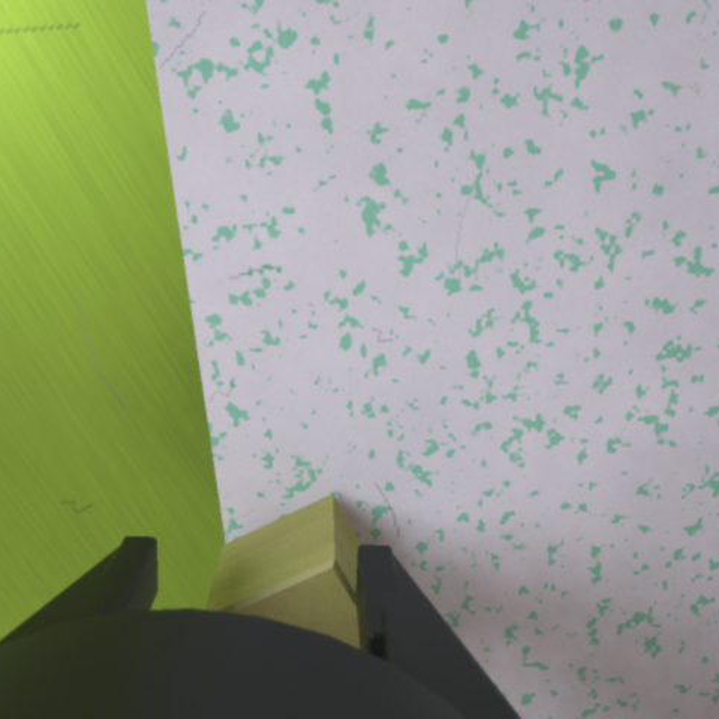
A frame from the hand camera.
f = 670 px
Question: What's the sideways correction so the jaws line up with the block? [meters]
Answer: right by 0.007 metres

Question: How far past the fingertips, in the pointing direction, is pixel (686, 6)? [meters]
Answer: 0.024 metres

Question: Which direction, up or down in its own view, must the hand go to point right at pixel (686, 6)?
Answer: up

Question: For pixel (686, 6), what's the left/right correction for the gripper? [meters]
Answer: right by 0.081 metres

